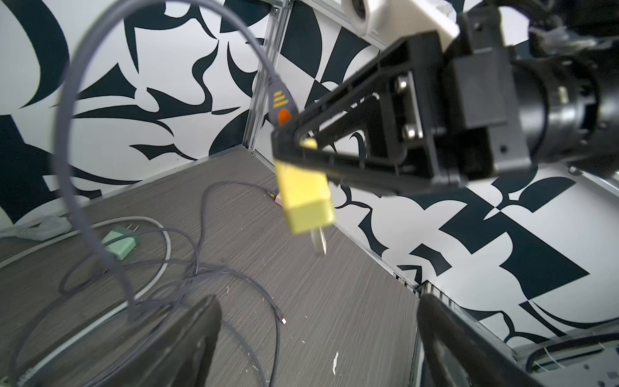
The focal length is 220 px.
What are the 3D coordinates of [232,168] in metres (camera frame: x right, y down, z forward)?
(-0.257, -0.052, 0.671)

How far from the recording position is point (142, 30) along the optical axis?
1.229 ft

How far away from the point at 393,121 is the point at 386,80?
1.8 centimetres

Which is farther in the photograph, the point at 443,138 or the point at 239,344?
the point at 239,344

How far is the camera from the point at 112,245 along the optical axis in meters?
0.382

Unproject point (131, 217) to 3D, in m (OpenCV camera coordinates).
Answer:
(-0.378, 0.059, 0.443)

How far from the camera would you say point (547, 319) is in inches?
21.56

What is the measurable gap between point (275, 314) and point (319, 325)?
9.7cm

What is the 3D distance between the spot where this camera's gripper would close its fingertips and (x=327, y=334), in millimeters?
432

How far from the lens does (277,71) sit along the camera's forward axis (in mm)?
652

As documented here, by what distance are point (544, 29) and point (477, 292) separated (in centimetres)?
70.1

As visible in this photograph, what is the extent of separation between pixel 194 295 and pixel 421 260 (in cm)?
60.4

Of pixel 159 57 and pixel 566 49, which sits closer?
pixel 566 49

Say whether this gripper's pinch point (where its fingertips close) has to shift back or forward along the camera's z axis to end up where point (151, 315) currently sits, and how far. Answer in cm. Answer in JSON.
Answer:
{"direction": "forward", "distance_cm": 26.3}

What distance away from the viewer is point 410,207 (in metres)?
0.608

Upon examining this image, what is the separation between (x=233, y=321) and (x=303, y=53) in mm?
617

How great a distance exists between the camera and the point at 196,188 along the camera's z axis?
0.566 meters

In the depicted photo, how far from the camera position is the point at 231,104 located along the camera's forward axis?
649 millimetres

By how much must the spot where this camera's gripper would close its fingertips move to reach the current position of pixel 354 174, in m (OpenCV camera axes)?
(0.018, -0.056, 0.006)

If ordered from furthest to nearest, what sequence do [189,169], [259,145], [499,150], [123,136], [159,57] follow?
[259,145], [189,169], [123,136], [159,57], [499,150]

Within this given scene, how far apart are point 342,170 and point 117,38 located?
1.562 ft

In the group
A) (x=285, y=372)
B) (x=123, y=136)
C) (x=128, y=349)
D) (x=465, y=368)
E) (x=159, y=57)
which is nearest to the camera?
(x=465, y=368)

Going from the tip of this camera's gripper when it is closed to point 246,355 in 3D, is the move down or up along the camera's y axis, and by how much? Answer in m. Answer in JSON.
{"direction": "down", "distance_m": 0.224}

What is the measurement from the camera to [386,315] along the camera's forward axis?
1.777 feet

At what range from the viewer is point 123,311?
1.142ft

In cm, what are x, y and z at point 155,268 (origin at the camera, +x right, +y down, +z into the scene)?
(-30.1, 14.5, 40.7)
